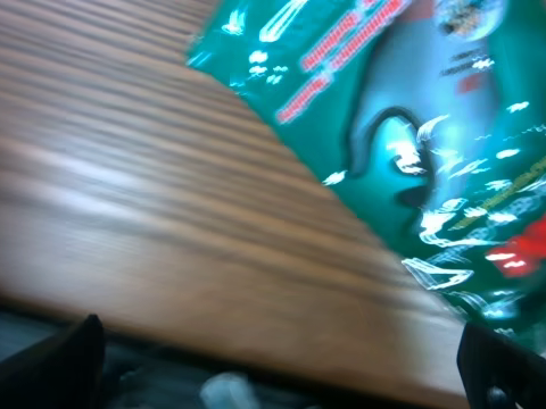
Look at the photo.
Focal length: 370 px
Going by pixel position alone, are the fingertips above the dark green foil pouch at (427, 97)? no
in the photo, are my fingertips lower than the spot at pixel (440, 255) yes
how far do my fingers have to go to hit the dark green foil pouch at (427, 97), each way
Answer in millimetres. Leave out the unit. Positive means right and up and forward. 73, 43, 120
